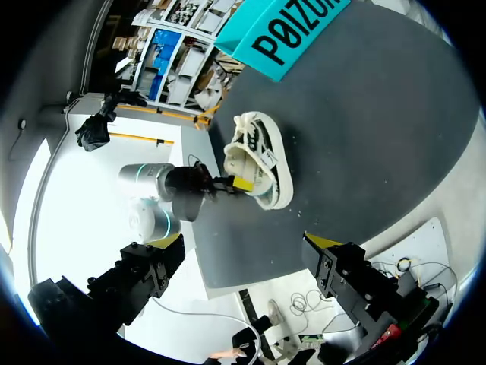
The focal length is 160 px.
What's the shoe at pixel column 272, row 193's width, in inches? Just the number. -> 5.2
